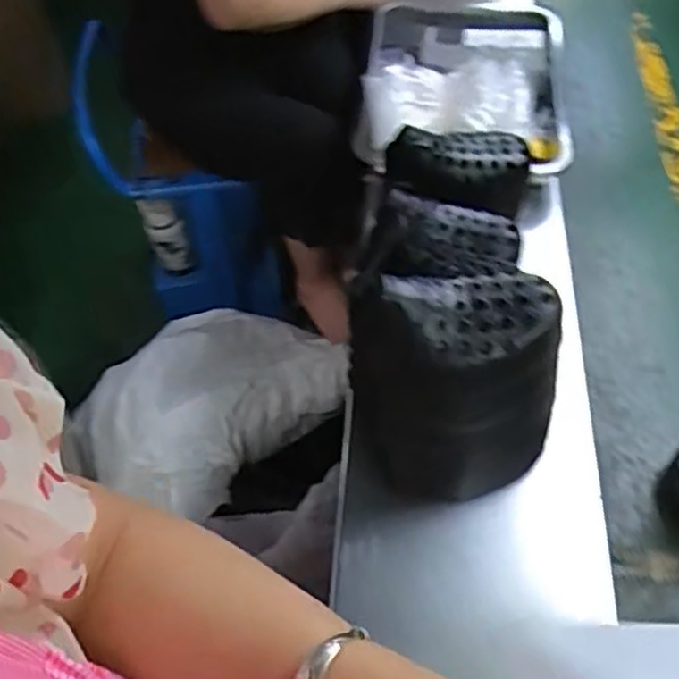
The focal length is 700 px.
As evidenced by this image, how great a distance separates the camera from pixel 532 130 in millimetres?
831

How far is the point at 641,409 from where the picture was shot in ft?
2.329

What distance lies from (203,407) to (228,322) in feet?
0.714

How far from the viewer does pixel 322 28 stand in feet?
3.353

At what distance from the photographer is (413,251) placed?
555mm

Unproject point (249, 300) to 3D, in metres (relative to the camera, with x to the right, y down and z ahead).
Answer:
(-0.177, -0.077, 1.386)

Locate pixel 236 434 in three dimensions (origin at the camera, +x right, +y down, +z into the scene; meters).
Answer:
(-0.150, 0.138, 1.022)

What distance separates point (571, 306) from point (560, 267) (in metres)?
0.049

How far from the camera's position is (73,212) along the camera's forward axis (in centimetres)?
164.6

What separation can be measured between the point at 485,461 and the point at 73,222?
1.353 metres

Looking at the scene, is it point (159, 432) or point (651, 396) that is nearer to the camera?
point (651, 396)

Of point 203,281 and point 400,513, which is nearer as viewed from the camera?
point 400,513

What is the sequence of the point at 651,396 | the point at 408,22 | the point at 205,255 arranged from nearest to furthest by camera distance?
the point at 651,396
the point at 408,22
the point at 205,255

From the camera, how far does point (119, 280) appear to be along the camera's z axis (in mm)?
1710

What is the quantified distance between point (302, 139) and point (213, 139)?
168mm

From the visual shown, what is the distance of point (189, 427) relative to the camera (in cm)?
102.1

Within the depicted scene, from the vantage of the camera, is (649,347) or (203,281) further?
(203,281)

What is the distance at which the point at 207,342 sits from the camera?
1155mm

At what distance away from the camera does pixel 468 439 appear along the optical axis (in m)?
0.588

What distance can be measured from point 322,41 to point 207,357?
51.3 centimetres

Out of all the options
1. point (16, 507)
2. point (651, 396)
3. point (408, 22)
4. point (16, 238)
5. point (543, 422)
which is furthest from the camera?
point (16, 238)

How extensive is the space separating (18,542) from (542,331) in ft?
1.270

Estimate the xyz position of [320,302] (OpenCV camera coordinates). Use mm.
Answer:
(-34, -66, 1262)
